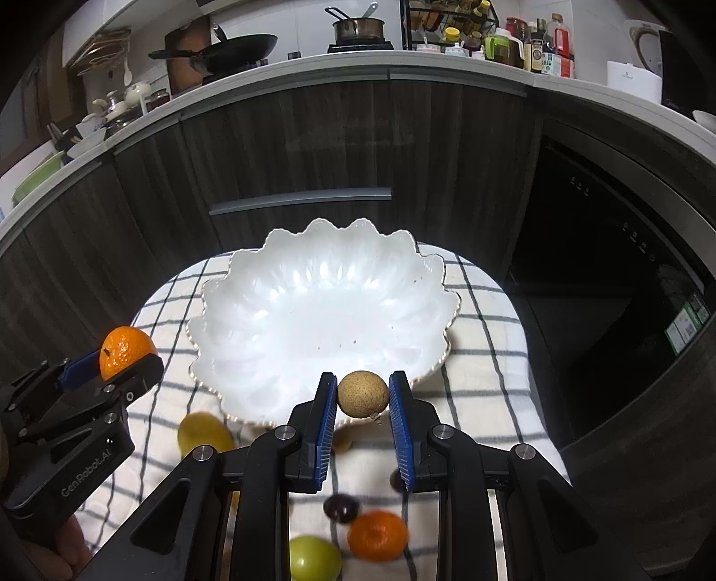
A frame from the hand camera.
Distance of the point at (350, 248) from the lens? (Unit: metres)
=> 0.371 m
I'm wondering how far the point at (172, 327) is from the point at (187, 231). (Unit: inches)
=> 26.3 in
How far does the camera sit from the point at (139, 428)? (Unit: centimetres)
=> 23.2 cm
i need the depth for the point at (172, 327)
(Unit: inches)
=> 13.6 in
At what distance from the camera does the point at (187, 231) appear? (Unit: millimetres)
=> 826 mm
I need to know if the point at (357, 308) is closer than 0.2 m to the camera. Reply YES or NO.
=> NO
